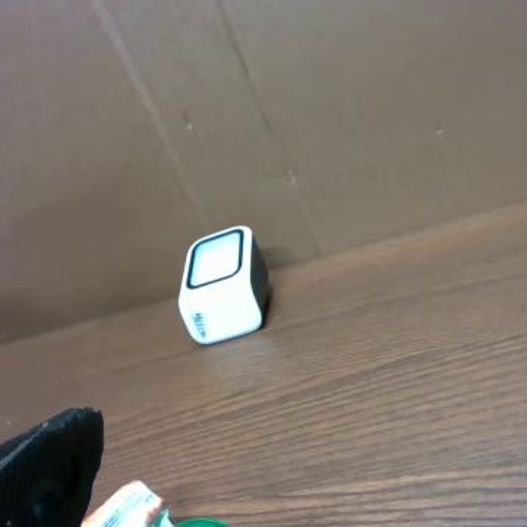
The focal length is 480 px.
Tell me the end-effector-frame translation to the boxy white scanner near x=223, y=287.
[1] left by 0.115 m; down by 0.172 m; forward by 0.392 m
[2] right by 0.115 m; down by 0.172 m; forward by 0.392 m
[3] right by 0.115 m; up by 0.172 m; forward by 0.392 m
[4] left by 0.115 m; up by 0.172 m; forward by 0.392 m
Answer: 1
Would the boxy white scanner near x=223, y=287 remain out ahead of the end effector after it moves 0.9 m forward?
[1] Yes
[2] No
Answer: 2
